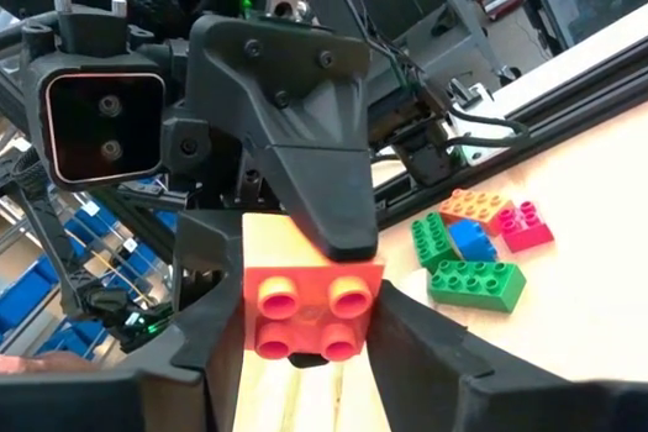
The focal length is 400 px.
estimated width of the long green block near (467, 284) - 3.5 centimeters.
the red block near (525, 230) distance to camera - 31.2 centimeters.
